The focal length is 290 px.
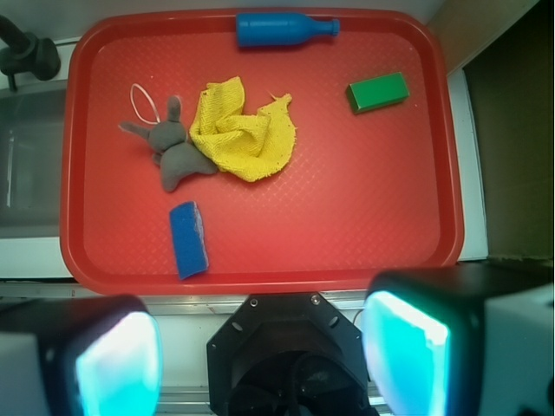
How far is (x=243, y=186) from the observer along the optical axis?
0.309m

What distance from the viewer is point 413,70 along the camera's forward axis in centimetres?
31.9

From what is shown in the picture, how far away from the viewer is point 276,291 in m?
0.286

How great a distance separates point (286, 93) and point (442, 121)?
0.174 metres

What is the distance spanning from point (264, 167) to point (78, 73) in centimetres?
24.8

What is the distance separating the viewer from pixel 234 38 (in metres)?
0.324

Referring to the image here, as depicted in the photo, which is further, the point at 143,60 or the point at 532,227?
the point at 143,60

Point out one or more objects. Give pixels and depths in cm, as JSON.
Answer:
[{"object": "green block", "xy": [379, 91], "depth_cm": 30.7}]

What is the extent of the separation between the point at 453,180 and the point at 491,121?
3.29 inches

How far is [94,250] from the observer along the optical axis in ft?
1.007

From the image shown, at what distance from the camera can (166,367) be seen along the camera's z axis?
0.300 meters

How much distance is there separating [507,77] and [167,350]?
461 millimetres

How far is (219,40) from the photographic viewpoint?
0.324 m

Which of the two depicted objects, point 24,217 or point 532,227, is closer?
point 532,227

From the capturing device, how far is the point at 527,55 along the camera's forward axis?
241mm

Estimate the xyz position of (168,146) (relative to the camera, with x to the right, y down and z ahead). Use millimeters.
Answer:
(-95, -66, 283)

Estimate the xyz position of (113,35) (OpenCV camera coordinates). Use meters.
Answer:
(-0.180, -0.211, 0.324)
